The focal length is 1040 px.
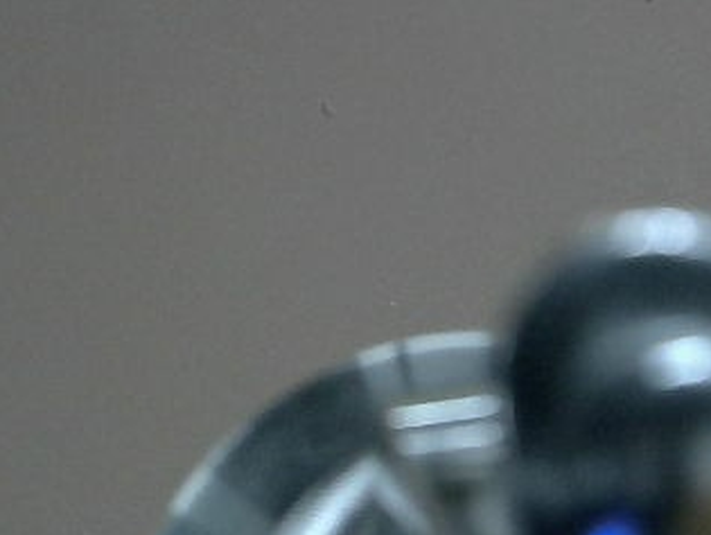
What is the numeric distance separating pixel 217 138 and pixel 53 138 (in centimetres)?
4.7

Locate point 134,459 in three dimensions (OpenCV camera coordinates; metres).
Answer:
(-0.052, 0.045, 0.247)

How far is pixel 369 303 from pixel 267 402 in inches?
1.35

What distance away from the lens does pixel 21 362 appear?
0.260m

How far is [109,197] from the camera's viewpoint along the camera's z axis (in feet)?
0.908

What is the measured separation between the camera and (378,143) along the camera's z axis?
27.5 centimetres

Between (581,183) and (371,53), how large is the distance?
0.227ft

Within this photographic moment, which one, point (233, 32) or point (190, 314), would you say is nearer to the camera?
point (190, 314)

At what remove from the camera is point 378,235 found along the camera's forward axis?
26.4cm

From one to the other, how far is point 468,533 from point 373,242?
0.075 meters

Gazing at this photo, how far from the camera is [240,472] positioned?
0.783 feet

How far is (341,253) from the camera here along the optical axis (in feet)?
0.863

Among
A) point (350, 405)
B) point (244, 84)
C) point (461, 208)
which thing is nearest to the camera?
point (350, 405)

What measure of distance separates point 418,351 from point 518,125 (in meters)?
0.068

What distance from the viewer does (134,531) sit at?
0.787ft

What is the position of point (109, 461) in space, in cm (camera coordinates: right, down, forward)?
(-5.8, 4.5, 24.7)

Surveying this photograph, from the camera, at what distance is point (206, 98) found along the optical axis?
287 millimetres

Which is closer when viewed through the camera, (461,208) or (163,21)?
(461,208)

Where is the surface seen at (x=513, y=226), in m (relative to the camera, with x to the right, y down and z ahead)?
(0.039, -0.010, 0.261)

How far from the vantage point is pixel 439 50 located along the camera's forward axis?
0.285m

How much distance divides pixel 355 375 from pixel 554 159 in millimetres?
77

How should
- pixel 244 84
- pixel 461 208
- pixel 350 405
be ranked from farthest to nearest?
pixel 244 84, pixel 461 208, pixel 350 405

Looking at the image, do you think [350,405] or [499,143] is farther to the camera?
[499,143]
